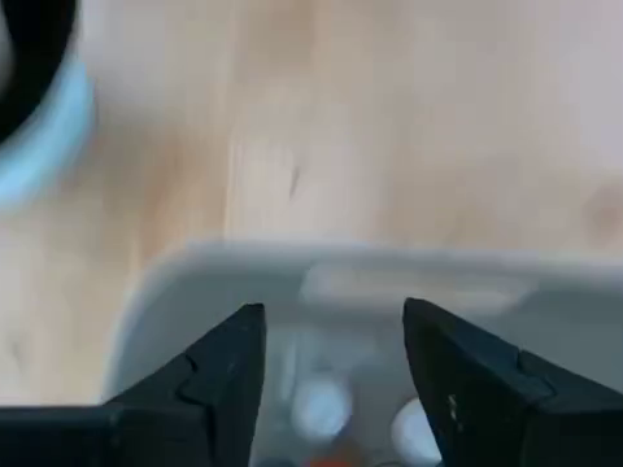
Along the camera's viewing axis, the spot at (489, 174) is 19.2 cm out.
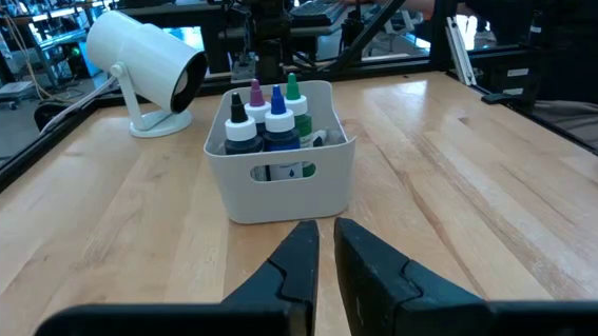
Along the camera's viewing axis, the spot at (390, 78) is 73.9 cm out.
